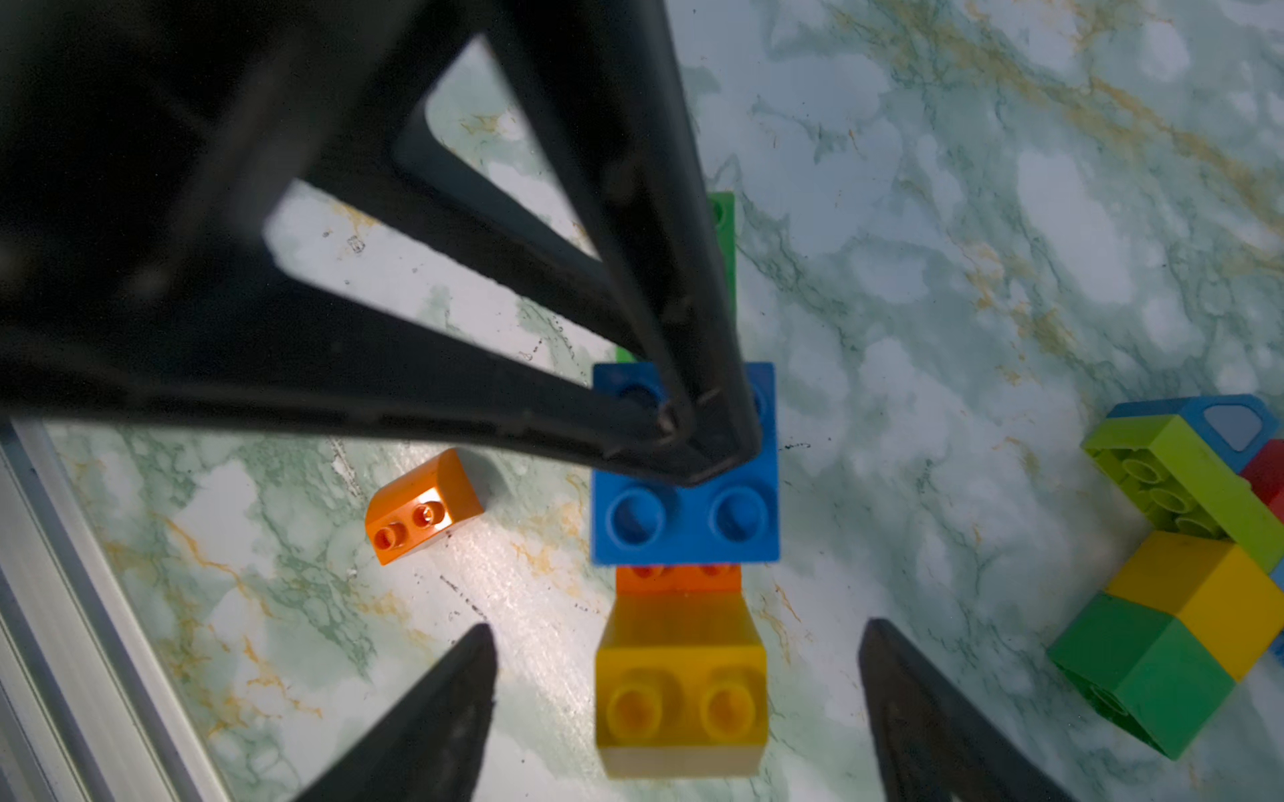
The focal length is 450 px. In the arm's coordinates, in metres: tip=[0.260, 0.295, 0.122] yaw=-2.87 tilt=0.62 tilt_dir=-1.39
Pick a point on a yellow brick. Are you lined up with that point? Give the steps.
Yellow brick: at (680, 693)
Going straight down, the gripper lands at: (669, 648)
Gap right in the image ≈ 0.001 m
Gap up in the image ≈ 0.000 m
Image right, in the arm's axes = (cos(yaw), sin(yaw)) = (cos(-2.87), sin(-2.87)) = (-0.963, -0.268)
Image up, in the arm's axes = (-sin(yaw), cos(yaw)) = (0.268, -0.963)
Move = gap right · image right + gap up · image up = 0.001 · (-0.963, -0.268) + 0.000 · (0.268, -0.963) = (-0.001, 0.000) m
New position = tip + move = (0.260, 0.295) + (-0.001, 0.000) = (0.259, 0.295) m
Length of the move = √((-0.001)² + 0.000²) = 0.001 m
Lined up (within 0.02 m)? 0.001 < 0.02, so yes
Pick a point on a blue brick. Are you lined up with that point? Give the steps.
Blue brick: at (683, 516)
Going straight down, the gripper lands at: (669, 648)
Gap right in the image ≈ 0.001 m
Gap up in the image ≈ 0.029 m
Image right, in the arm's axes = (cos(yaw), sin(yaw)) = (cos(-2.87), sin(-2.87)) = (-0.963, -0.268)
Image up, in the arm's axes = (-sin(yaw), cos(yaw)) = (0.268, -0.963)
Move = gap right · image right + gap up · image up = 0.001 · (-0.963, -0.268) + 0.029 · (0.268, -0.963) = (0.007, -0.028) m
New position = tip + move = (0.260, 0.295) + (0.007, -0.028) = (0.267, 0.267) m
Length of the move = √(0.007² + (-0.028)²) = 0.029 m
Lined up (within 0.02 m)? 0.029 ≥ 0.02, so no
